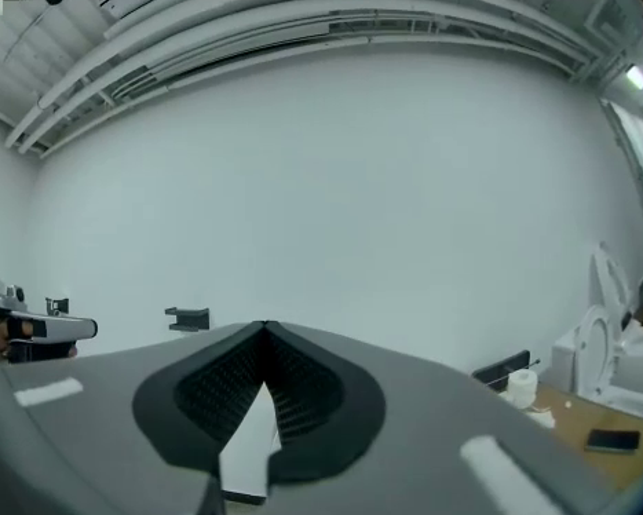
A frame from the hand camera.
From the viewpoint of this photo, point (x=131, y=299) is 782 mm away.
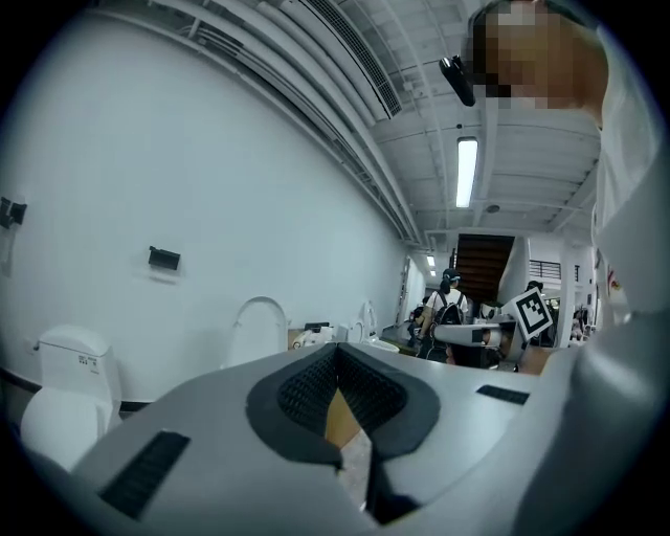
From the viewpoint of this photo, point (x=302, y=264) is 1403 mm away.
